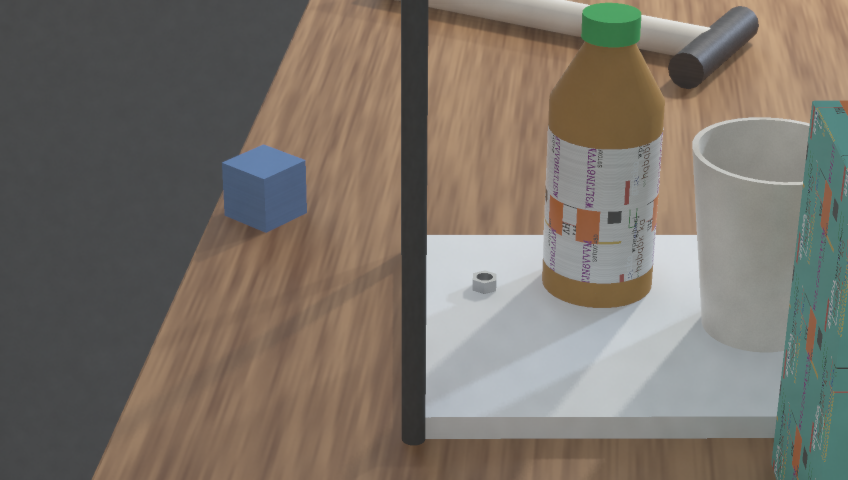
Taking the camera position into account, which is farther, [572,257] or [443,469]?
[572,257]

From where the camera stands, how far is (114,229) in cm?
257.8

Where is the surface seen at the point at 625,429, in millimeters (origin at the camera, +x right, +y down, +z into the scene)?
(97, 91, 866)

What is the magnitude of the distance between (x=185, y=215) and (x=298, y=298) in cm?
165.5

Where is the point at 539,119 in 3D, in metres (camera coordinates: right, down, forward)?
(0.078, -0.081, 1.211)

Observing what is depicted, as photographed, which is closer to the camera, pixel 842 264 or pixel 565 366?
pixel 842 264

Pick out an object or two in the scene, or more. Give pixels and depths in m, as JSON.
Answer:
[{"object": "bottle", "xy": [603, 166], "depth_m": 0.919}, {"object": "hammer", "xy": [656, 35], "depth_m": 1.305}]

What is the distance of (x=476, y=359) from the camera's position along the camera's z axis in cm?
90.9

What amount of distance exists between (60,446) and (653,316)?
1274 mm

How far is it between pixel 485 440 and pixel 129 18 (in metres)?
2.599

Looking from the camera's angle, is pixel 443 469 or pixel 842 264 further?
pixel 443 469

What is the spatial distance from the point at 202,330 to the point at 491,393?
0.564 ft

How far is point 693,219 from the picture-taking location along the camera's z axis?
1079mm

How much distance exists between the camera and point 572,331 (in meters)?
0.934

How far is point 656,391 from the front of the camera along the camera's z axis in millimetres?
883

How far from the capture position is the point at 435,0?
1387 mm

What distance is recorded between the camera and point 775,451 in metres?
0.839

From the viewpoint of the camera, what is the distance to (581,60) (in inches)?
36.07
